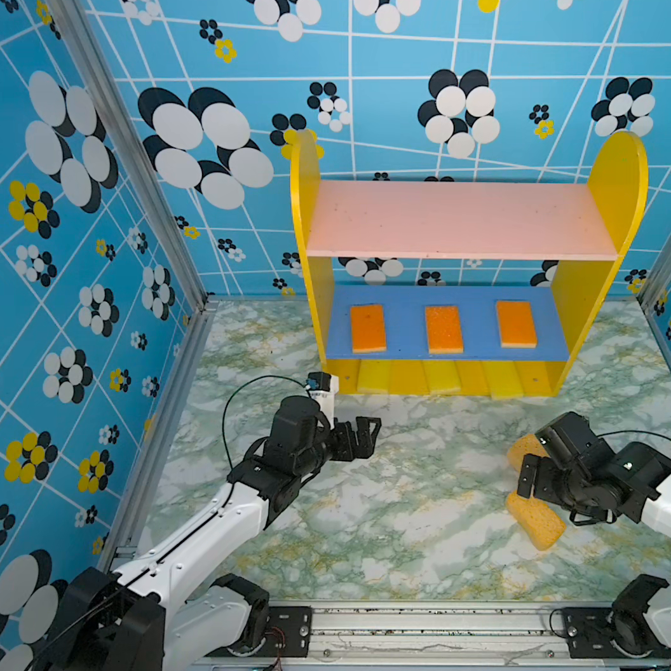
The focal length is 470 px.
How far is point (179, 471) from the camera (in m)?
0.938
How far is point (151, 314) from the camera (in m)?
1.060
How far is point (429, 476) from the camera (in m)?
0.922
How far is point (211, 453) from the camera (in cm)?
96.8
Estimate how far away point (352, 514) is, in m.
0.881
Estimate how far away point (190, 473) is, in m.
0.946
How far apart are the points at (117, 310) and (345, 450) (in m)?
0.557
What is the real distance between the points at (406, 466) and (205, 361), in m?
0.544
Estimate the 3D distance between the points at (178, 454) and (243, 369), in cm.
23.0
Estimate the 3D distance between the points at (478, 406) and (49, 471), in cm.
78.9
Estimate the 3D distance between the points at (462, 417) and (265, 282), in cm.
62.8
